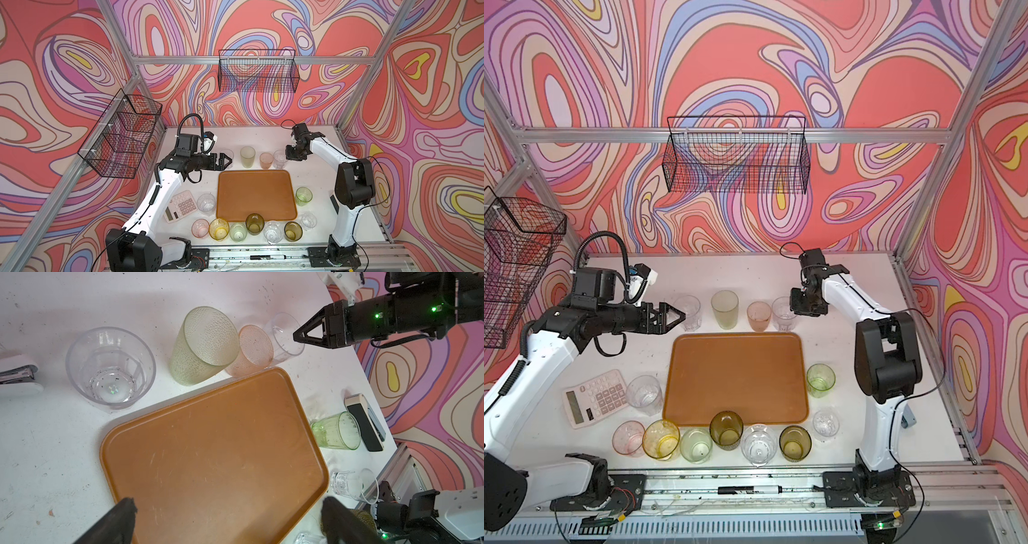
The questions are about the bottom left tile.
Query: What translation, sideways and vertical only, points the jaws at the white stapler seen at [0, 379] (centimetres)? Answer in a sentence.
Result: The horizontal and vertical correction to target the white stapler seen at [0, 379] is 24.4 cm to the left and 0.5 cm up.
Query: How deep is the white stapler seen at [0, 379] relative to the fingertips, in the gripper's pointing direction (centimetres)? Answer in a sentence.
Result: The axial distance from the jaws to the white stapler seen at [0, 379] is 14.4 cm.
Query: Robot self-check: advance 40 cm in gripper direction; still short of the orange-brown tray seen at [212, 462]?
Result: no
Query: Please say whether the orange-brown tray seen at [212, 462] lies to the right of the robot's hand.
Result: no
